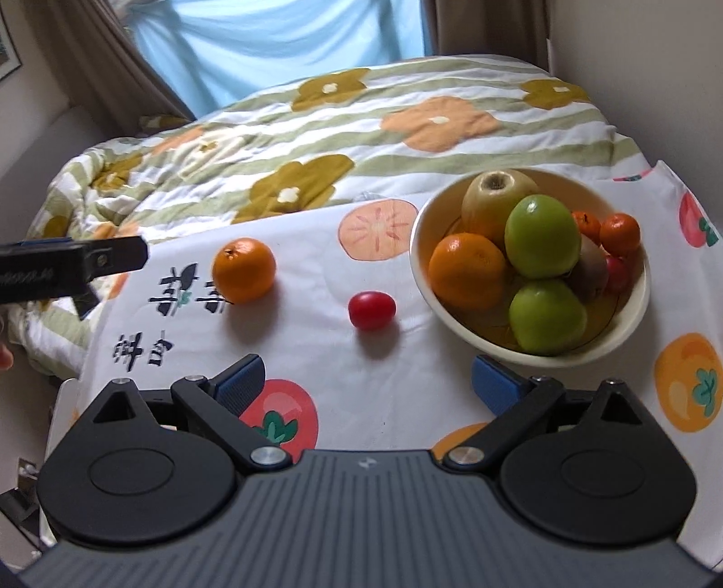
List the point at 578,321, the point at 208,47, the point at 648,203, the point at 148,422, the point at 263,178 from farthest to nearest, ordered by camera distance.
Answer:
the point at 208,47, the point at 263,178, the point at 648,203, the point at 578,321, the point at 148,422

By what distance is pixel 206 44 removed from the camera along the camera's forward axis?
1.147 meters

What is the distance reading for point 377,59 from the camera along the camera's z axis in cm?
130.2

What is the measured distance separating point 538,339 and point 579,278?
0.182ft

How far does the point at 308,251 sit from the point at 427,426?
0.650 ft

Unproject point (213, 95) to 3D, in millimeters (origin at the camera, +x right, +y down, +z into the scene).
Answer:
(-747, -904, 1360)

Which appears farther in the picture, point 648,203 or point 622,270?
point 648,203

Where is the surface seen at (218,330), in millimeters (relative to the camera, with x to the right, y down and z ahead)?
(-136, 47, 291)

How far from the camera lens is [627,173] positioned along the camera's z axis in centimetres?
51.1

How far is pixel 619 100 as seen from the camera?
0.722 m

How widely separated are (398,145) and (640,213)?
0.556 meters

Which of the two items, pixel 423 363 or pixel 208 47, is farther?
pixel 208 47

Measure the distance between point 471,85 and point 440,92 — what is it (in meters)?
0.104

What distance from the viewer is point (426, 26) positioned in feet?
3.659

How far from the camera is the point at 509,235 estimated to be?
0.203 metres

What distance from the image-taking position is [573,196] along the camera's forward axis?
0.268 m

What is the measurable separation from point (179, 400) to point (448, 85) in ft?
3.456

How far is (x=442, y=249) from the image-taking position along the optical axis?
229mm

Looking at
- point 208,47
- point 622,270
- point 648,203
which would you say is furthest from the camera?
point 208,47

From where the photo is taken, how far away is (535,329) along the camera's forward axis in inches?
7.39

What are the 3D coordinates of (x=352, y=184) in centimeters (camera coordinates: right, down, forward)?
(-2.5, -18.9, 65.5)

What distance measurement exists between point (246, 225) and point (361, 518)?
0.378 meters

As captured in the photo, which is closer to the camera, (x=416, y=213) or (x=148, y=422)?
(x=148, y=422)
